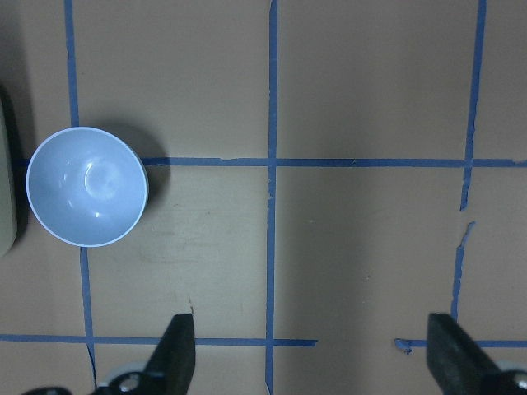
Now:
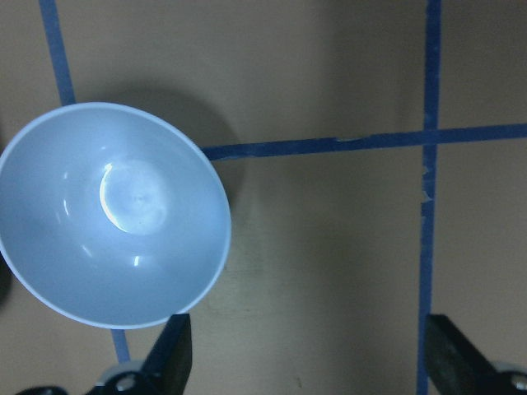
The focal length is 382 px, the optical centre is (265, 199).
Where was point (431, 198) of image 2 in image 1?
[273, 197]
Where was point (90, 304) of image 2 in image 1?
[69, 233]
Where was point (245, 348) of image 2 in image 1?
[161, 282]
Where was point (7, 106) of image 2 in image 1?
[42, 124]
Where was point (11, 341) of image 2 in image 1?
[18, 263]
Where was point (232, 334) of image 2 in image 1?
[153, 272]
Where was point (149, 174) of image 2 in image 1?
[113, 168]
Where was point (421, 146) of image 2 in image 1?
[267, 167]
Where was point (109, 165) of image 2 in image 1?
[92, 163]
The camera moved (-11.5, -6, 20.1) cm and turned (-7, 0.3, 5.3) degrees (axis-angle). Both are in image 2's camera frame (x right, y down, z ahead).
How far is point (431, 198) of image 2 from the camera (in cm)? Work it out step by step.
Match in image 1: (273, 197)
Lens distortion: small
With the camera's turn undone = (273, 197) rotated by (7, -0.3, -5.3) degrees = (269, 149)
Shift in x = 269 - 431 = -162 px
Pixels from centre = 269 - 265 = 4 px
Depth = (focal length × move right - pixels from centre × move ahead) / shift = (382 × (-11.5) - 4 × 20.1) / (-162) = (-4393 - 80.4) / (-162) = -4473.4 / (-162) = 27.6 cm
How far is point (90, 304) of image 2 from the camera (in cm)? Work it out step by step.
Match in image 1: (69, 233)
Lens distortion: small
With the camera's turn undone = (69, 233) rotated by (7, -0.3, -5.3) degrees = (70, 204)
Shift in y = 204 - 304 = -100 px
Pixels from centre = 204 - 199 = 5 px
Depth = (focal length × move down - pixels from centre × move ahead) / shift = (382 × (-6) - 5 × 20.1) / (-100) = (-2292 - 100.5) / (-100) = -2392.5 / (-100) = 23.9 cm
